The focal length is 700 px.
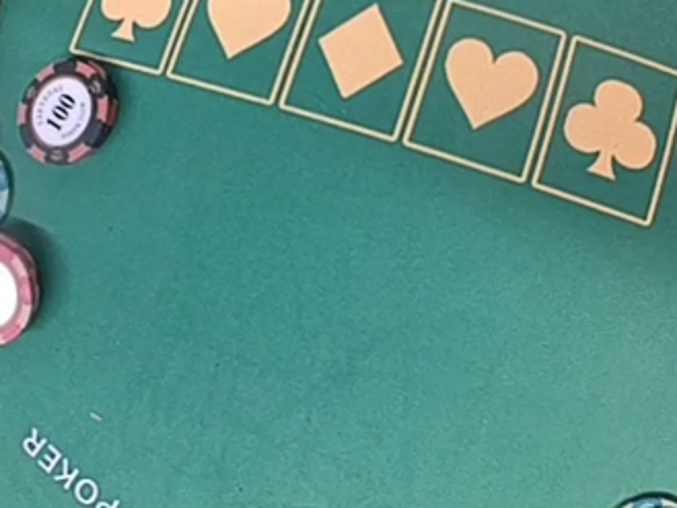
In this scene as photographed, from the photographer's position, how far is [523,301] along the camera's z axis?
225 millimetres

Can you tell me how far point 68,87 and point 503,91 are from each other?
0.157 meters

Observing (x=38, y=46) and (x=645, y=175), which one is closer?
(x=645, y=175)

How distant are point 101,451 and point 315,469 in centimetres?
8.2

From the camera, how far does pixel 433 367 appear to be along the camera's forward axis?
0.229m

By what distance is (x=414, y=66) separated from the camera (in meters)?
0.232

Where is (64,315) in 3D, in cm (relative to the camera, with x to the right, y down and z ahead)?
(-10.3, 2.4, 25.0)

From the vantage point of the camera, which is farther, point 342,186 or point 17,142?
point 17,142

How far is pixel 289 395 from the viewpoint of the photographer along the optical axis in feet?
0.774

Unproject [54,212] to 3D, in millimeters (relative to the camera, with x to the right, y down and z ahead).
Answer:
(-108, -16, 252)

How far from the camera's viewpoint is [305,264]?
236 mm

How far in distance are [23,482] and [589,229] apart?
0.768 ft

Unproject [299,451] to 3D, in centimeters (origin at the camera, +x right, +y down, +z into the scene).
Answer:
(-1.3, 6.8, 23.5)

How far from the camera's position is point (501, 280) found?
22.6 cm

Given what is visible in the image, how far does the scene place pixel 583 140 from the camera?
0.731ft

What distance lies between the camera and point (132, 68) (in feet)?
0.815

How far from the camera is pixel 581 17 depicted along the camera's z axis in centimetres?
22.4

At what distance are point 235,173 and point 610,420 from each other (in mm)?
154

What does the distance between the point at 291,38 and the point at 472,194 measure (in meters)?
0.084

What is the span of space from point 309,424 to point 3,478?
0.435ft
